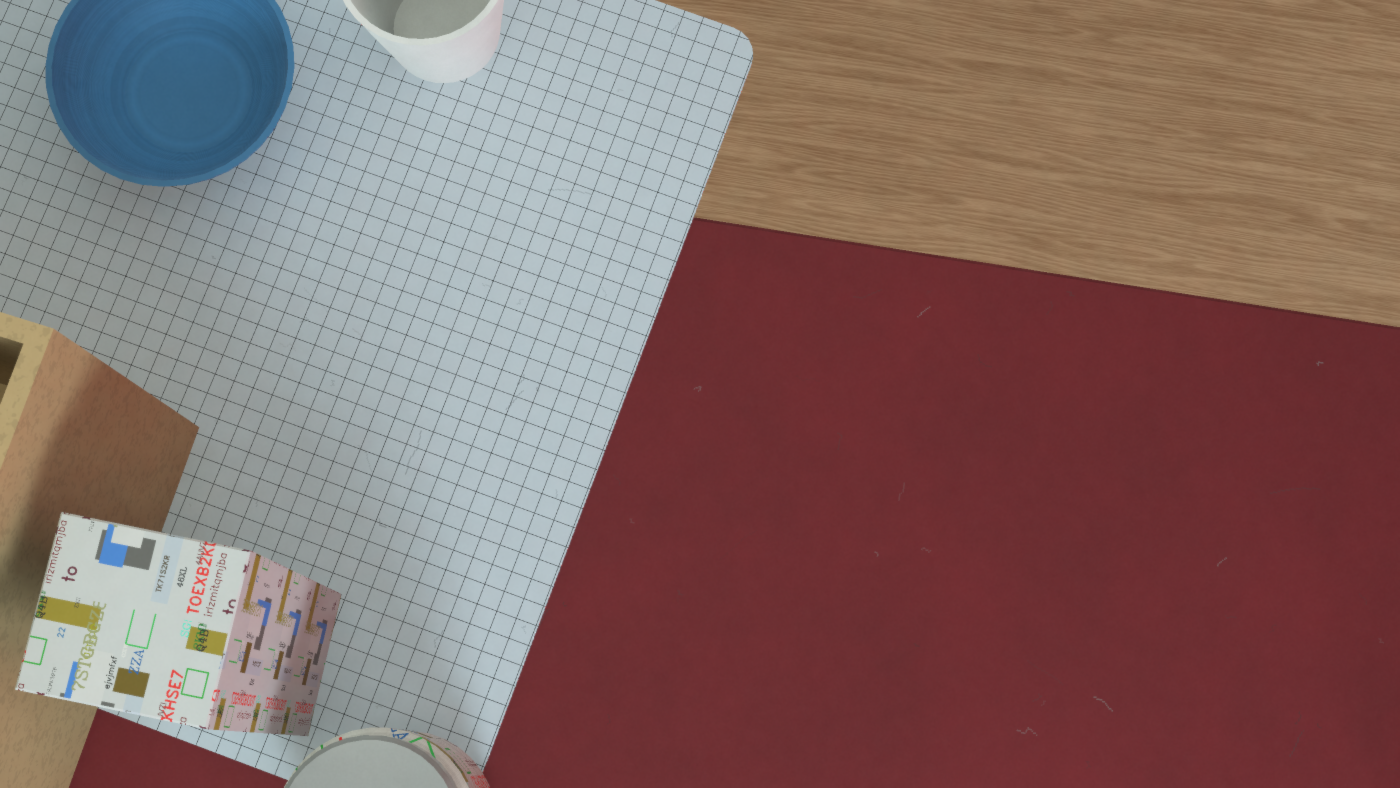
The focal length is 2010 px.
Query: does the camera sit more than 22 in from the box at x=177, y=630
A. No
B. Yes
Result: B. Yes
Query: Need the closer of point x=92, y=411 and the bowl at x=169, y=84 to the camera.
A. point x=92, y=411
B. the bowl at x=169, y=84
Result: A. point x=92, y=411
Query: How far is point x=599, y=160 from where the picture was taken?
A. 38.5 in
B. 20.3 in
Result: A. 38.5 in
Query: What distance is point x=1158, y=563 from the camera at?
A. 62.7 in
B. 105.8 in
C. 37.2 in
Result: C. 37.2 in
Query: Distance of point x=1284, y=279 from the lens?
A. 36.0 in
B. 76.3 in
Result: B. 76.3 in
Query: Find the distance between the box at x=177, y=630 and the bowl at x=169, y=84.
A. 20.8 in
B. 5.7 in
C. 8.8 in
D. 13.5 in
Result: D. 13.5 in
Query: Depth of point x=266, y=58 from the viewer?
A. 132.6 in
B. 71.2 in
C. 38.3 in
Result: C. 38.3 in
